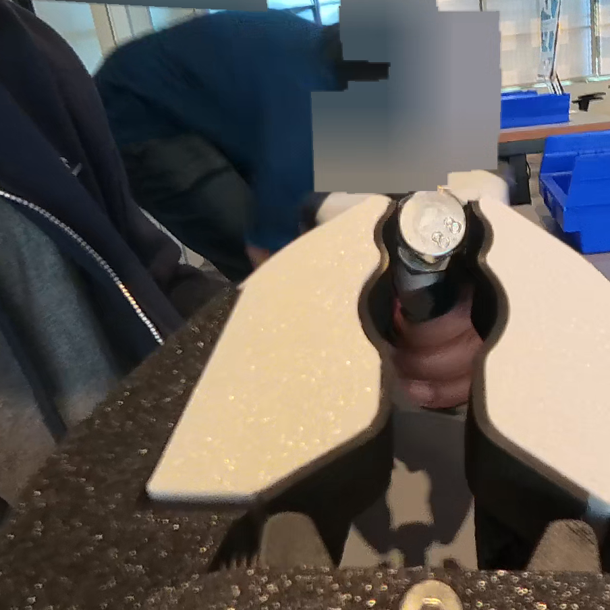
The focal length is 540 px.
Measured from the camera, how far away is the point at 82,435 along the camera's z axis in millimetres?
80

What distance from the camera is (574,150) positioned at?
63.6 cm

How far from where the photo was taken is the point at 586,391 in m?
0.073

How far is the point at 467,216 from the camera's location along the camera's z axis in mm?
119

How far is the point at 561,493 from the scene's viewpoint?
63 millimetres

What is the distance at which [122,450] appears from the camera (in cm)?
7.7

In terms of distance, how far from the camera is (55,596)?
0.214 feet

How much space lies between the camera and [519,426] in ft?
0.231

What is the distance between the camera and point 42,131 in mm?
310
